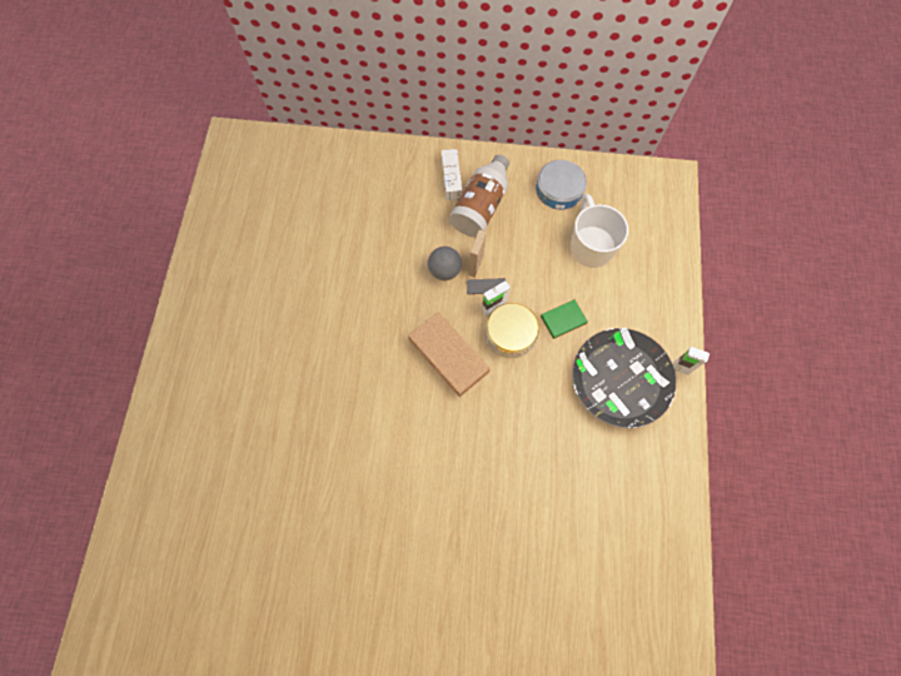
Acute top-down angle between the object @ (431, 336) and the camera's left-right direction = 49 deg
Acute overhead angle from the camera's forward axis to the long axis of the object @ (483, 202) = 26 deg
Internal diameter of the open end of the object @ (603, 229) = 8.1 cm
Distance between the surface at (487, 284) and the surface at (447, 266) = 8.2 cm
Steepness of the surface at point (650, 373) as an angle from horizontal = 0 deg
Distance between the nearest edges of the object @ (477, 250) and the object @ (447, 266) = 1.2 cm
